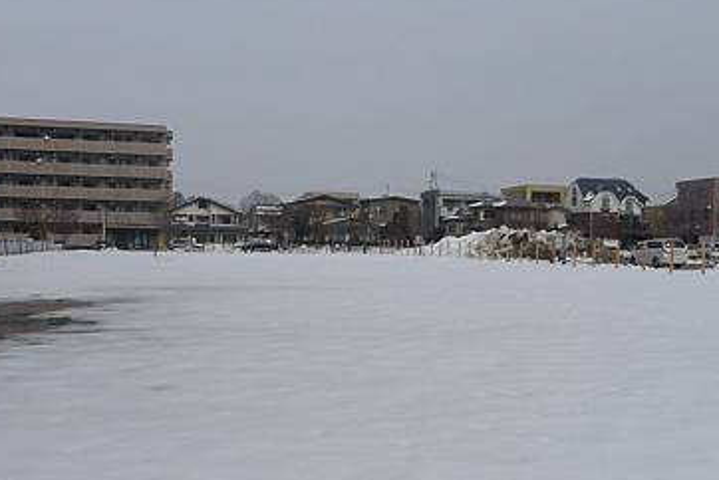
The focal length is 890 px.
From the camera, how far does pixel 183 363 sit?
9187mm

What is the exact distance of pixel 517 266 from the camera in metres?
44.9

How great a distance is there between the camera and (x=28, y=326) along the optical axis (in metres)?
12.9

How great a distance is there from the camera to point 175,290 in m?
22.2

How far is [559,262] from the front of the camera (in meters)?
51.5

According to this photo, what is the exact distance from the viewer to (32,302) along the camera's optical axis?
17.6 metres

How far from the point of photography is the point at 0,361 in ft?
30.2

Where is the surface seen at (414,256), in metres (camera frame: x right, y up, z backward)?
(4.12, -1.29, -66.53)

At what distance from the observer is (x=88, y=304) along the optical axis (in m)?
17.4

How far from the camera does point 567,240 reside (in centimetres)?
6392
